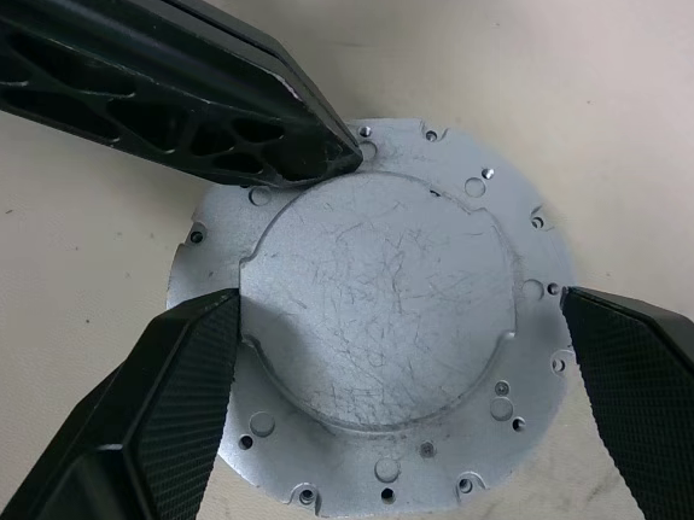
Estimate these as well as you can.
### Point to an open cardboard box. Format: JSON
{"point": null}

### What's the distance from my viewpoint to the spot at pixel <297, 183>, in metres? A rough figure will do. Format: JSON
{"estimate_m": 0.10}

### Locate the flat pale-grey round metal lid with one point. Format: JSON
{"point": [384, 313]}

